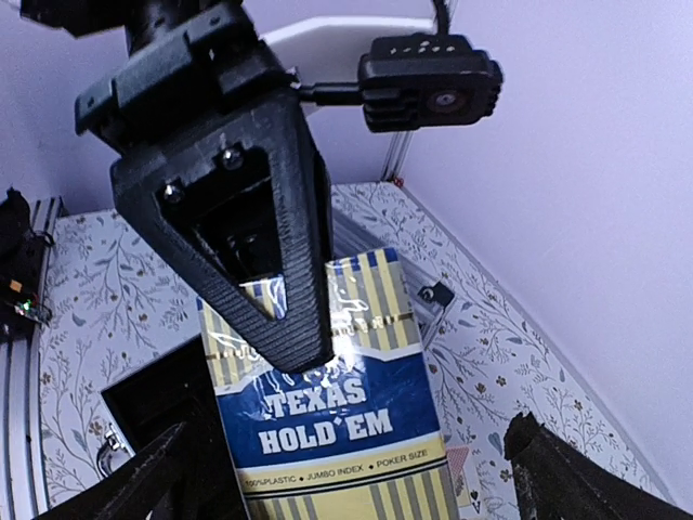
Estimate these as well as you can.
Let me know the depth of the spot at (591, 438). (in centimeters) It's roughly 41.6 cm from the lens.
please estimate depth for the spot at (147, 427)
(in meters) 0.299 m, roughly.
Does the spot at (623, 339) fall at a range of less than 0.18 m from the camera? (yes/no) no
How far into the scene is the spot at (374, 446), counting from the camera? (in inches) The depth is 3.7 in.
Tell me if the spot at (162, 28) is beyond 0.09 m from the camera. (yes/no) yes
